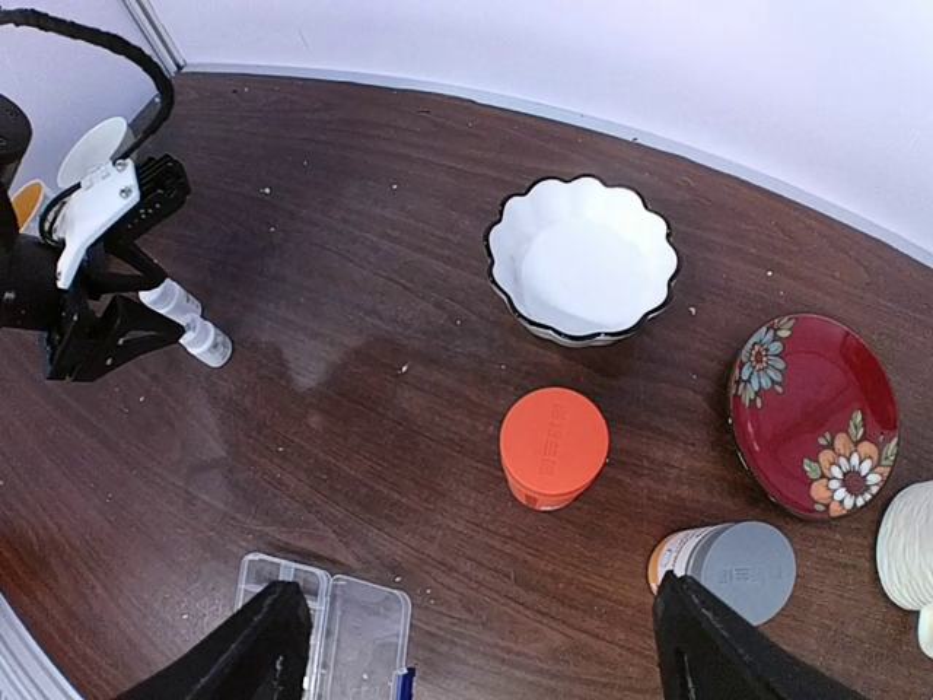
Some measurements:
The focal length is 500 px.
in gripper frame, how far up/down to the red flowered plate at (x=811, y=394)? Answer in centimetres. 7.2 cm down.
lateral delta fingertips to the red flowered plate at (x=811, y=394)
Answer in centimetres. 25.4 cm right.
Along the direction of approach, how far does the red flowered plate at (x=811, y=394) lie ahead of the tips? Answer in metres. 0.212 m.
